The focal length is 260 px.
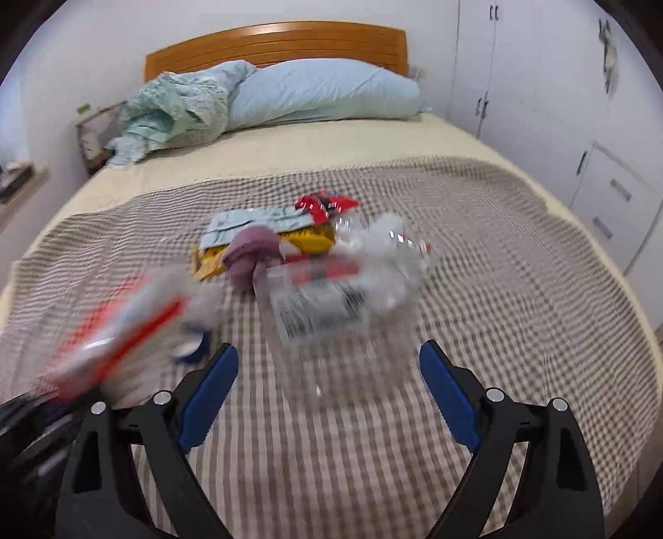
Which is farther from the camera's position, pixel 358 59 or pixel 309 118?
pixel 358 59

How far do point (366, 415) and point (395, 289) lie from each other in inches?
4.94

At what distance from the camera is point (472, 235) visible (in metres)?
0.38

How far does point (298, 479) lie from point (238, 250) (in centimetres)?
23.3

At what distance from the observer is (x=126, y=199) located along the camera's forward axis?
1.605 feet

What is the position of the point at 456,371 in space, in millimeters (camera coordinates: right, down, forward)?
(48, 37, 84)

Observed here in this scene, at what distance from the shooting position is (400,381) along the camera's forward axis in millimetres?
222

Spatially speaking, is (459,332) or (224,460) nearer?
(224,460)

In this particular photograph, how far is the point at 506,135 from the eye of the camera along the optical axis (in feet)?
3.49

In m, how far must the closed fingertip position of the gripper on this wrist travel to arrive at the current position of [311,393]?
0.11

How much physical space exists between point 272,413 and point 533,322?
1.094ft

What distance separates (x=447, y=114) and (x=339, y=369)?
2.11 m

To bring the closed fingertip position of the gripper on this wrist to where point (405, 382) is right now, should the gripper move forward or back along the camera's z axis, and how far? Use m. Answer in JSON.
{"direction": "forward", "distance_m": 0.092}

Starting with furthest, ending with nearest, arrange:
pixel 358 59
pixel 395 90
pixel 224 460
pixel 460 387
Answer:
1. pixel 358 59
2. pixel 395 90
3. pixel 224 460
4. pixel 460 387

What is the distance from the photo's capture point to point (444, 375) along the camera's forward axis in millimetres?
86

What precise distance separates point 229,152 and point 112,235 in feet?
1.40

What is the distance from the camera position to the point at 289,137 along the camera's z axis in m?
0.74

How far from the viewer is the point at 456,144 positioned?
0.75 meters

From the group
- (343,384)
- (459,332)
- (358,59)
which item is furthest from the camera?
(358,59)

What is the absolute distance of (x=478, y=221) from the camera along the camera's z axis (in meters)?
0.41

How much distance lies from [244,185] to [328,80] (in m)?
0.70

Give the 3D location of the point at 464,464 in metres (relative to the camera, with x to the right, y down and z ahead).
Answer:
(0.119, 0.168, 0.156)

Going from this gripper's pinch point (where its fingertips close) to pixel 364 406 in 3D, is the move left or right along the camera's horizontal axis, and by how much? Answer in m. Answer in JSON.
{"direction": "right", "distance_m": 0.030}

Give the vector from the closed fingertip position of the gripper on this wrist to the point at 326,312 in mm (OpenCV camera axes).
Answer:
(-3, -12, 34)

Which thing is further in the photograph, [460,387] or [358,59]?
[358,59]

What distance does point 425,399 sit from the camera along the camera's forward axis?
0.21 meters

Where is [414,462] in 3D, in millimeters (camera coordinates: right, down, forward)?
(72, 159, 165)
